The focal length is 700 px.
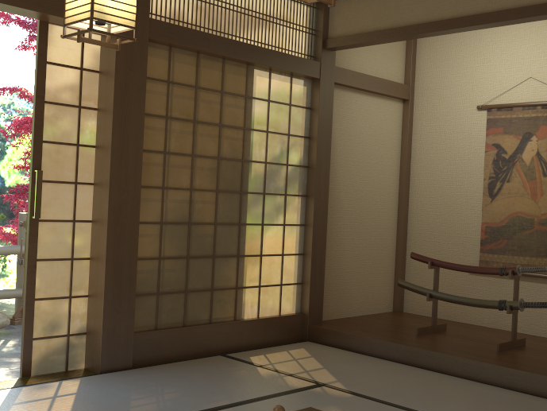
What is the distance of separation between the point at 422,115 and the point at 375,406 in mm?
3573

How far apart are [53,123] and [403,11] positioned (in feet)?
9.28

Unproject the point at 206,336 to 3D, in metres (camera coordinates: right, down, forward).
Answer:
(-0.50, 0.98, 5.25)

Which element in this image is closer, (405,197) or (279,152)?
(279,152)

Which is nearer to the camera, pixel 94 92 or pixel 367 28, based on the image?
pixel 94 92

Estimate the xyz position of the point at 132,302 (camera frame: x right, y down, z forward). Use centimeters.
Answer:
(-95, 65, 469)

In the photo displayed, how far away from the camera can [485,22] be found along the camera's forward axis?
16.4 ft

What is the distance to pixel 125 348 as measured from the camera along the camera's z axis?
4.66 m

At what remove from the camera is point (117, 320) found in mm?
4610

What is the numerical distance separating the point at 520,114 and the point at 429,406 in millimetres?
3090

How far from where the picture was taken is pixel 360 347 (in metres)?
5.65

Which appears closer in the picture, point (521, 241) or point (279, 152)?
point (279, 152)

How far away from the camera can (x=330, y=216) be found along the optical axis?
20.6ft

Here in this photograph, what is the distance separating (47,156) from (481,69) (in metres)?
4.07

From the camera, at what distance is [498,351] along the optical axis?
5.32 metres

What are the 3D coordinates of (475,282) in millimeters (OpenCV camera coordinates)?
(1843, 701, 6520)

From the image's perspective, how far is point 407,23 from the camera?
5.49 m

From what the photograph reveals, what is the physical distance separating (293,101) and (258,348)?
2044 millimetres

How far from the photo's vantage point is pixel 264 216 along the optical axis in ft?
18.7

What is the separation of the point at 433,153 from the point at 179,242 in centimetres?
295

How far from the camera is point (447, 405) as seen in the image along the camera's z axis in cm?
427

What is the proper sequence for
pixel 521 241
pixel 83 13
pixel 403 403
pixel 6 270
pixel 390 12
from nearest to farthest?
pixel 83 13 < pixel 403 403 < pixel 390 12 < pixel 521 241 < pixel 6 270

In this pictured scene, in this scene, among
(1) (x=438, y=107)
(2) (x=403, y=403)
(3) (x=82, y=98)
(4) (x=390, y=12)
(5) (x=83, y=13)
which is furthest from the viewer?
(1) (x=438, y=107)
